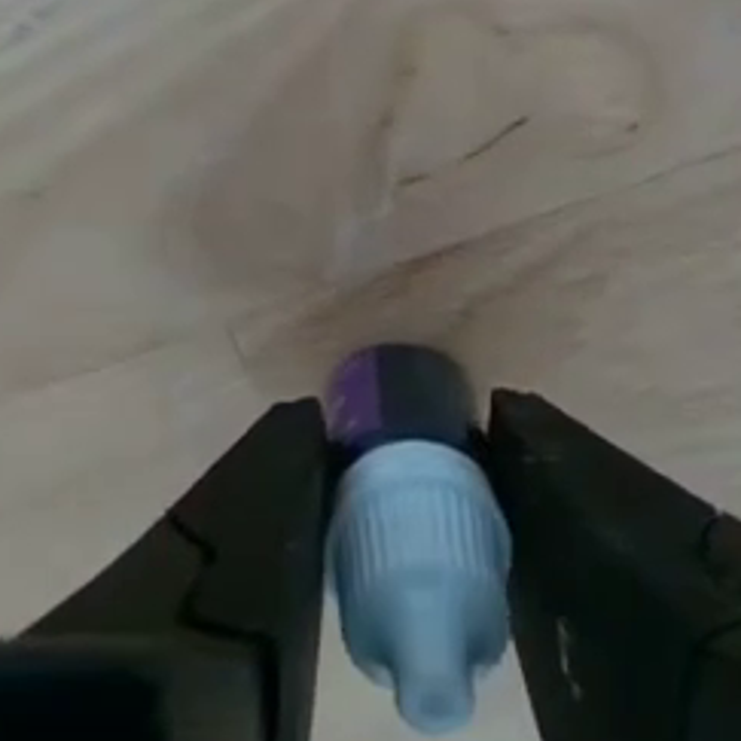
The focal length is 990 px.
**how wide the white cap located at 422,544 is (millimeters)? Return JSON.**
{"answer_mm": 14}

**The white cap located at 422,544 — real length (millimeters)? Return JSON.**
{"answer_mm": 24}

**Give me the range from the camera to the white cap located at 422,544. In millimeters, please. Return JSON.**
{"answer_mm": 83}

